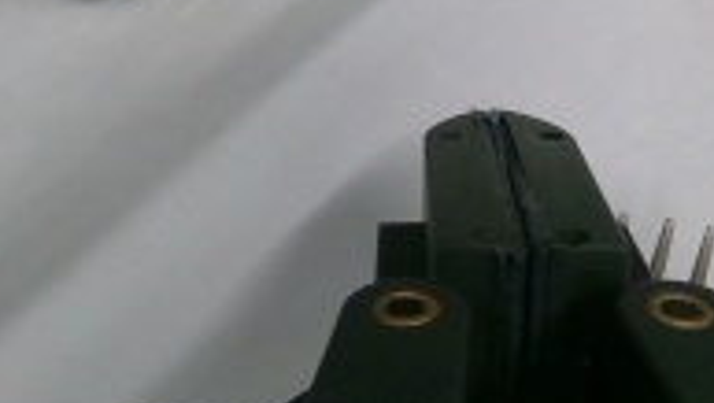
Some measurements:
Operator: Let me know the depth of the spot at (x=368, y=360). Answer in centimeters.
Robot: 6.5 centimetres.
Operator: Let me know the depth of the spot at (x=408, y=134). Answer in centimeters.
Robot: 12.6 centimetres.
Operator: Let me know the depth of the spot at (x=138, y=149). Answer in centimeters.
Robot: 12.5 centimetres.
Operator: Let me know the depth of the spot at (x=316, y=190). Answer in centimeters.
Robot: 12.3 centimetres.
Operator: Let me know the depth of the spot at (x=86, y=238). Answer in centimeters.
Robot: 11.9 centimetres.
